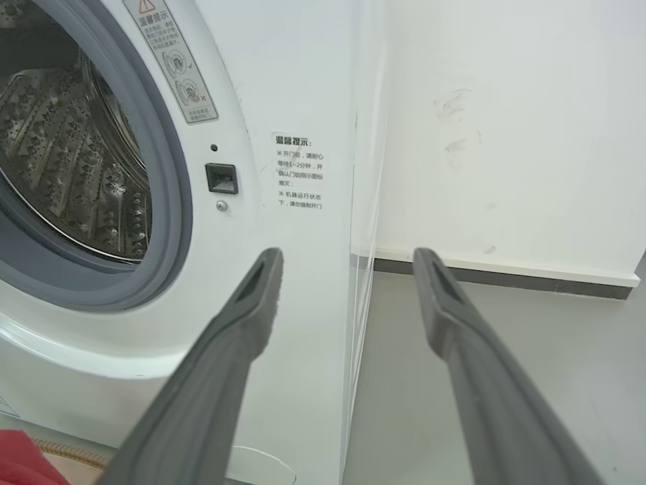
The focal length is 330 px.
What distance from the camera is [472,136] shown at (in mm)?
716

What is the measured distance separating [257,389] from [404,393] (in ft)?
1.261

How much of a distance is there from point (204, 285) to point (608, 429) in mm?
718

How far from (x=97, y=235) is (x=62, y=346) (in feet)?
0.775

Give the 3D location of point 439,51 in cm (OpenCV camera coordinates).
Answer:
(23.4, -38.7, 65.0)

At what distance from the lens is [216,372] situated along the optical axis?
71mm

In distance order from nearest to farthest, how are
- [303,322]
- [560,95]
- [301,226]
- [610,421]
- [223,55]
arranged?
[223,55] → [301,226] → [303,322] → [610,421] → [560,95]

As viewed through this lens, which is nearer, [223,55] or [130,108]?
[223,55]

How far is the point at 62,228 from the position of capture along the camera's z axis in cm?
45.8

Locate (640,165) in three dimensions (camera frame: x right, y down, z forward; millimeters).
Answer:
(679, -165, 650)

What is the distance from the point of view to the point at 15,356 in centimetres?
43.1

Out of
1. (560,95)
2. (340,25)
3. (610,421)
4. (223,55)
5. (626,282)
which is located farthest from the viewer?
(626,282)

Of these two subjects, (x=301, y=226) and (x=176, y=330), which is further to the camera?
(x=176, y=330)

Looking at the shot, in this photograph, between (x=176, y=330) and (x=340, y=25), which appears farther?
(x=176, y=330)

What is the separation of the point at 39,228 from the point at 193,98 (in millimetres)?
359

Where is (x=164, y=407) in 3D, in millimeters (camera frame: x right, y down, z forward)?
(-30, 31, 64)

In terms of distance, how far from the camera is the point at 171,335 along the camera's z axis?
0.365 metres

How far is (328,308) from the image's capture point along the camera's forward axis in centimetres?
26.7

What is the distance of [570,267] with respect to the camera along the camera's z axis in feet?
2.624

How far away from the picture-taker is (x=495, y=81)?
2.133ft

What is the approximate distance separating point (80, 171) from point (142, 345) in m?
0.413

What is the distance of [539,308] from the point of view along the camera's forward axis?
0.807 m

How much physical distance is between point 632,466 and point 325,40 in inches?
29.68
